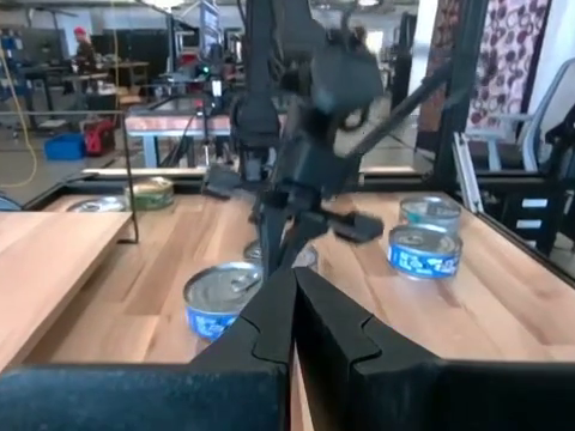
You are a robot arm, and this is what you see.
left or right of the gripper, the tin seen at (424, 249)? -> Right
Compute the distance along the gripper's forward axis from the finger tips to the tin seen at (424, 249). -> 315 mm
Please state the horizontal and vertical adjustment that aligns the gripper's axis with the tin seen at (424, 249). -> Right by 179 mm / down by 132 mm
